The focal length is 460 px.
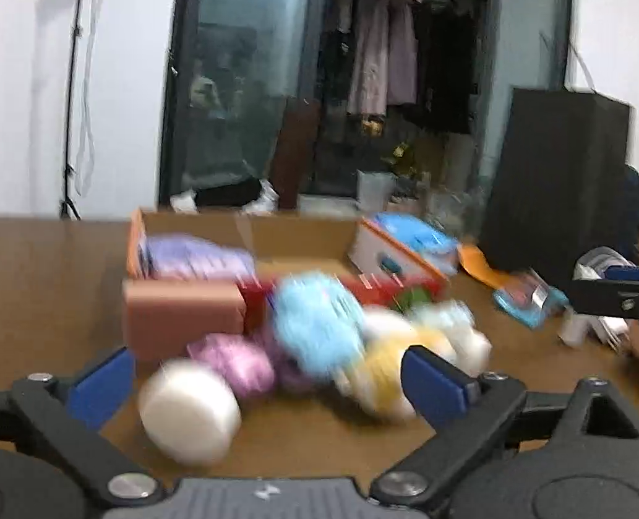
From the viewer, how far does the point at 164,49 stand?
67.22 inches

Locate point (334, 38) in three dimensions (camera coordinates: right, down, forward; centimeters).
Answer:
(14.6, -165.7, 320.5)

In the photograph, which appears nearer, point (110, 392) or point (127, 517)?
point (127, 517)

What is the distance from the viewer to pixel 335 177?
395.8 cm

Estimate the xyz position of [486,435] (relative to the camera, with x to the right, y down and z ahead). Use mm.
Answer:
(32, 33, 78)

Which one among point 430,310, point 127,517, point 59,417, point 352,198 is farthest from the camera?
point 352,198

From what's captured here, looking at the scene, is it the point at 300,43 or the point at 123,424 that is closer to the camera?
the point at 123,424

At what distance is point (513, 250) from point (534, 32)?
2259 mm

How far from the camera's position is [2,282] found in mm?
453

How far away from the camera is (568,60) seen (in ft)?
7.754

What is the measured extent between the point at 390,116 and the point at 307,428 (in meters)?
3.678

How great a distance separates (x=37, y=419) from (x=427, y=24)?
372.5 cm

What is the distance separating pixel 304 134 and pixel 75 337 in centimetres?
140.8

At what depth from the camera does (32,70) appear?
5.059ft

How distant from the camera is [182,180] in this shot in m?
2.059

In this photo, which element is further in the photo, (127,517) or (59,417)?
(59,417)

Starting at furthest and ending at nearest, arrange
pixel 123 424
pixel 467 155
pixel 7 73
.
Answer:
pixel 467 155, pixel 7 73, pixel 123 424

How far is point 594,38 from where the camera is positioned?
228.2cm

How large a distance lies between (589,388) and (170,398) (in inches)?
9.43

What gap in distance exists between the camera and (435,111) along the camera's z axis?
3.468m

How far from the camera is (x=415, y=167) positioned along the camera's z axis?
158.65 inches

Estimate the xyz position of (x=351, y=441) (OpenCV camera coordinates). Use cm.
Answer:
(2.6, 13.8, 33.3)

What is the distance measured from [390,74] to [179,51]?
183.1 centimetres
